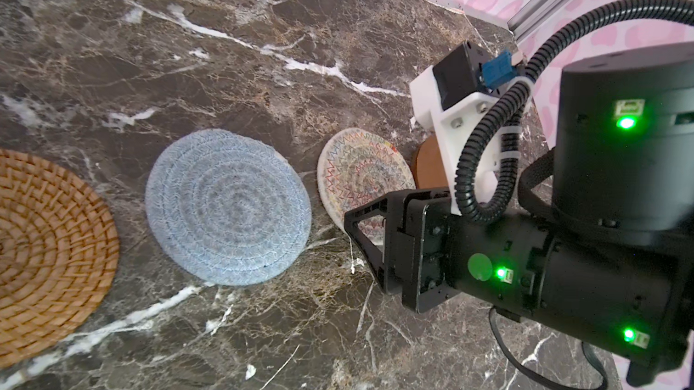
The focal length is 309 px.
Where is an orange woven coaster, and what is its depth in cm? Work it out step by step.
Pixel: (24, 258)
Edges: (41, 158), (41, 351)
Size in the image = 351 - 158 = 193 px
Actual size ≈ 9.8 cm
Distance = focal length · actual size / size in the image = 309 · 9.8 / 193 = 15.7 cm
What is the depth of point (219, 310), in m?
0.21
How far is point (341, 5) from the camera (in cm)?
32.8
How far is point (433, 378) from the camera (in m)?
0.29
